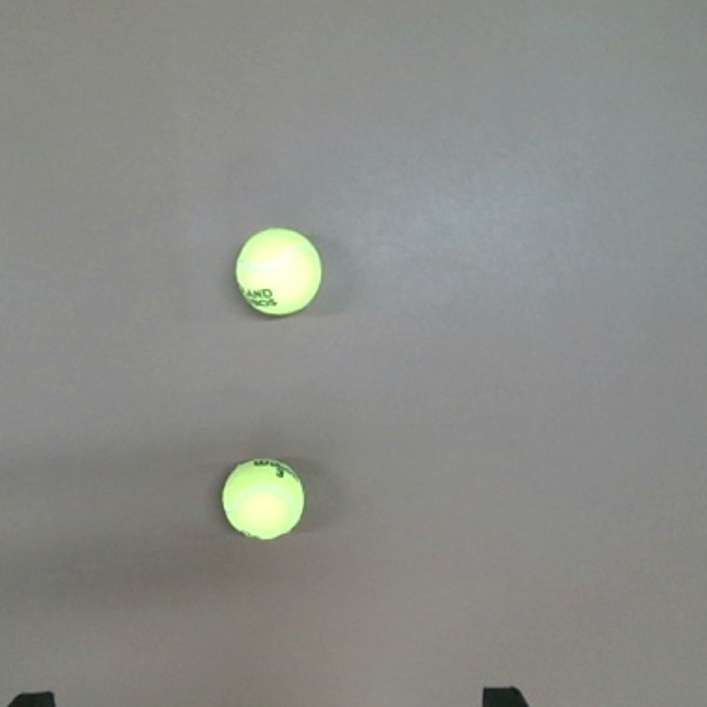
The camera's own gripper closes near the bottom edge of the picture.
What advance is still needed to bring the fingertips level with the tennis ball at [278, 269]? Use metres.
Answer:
Approximately 0.410 m.
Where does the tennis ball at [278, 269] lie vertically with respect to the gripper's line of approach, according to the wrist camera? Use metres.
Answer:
Looks like 0.144 m up.
